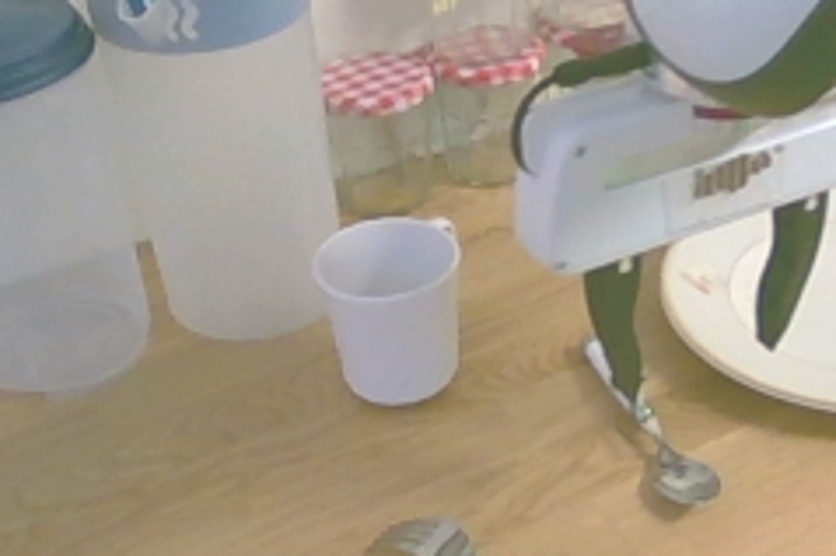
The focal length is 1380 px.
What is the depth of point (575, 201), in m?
0.599
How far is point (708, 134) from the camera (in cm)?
62.0
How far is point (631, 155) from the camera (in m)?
0.604
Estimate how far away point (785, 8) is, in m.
0.423
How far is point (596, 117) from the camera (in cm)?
58.1
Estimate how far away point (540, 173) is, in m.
0.591
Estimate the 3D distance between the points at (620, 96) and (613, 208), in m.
0.051
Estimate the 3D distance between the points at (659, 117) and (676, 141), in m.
0.020
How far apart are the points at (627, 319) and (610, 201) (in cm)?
7.7
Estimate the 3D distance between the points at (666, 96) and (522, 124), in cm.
6.5
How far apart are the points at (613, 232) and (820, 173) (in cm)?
11.5
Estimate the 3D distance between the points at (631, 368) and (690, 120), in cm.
13.9
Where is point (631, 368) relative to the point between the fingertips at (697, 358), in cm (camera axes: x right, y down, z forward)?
-3.6, 0.5, -3.8
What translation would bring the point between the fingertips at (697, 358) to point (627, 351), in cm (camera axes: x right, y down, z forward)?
-3.8, -0.4, -4.7
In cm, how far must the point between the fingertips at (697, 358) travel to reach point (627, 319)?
7.3
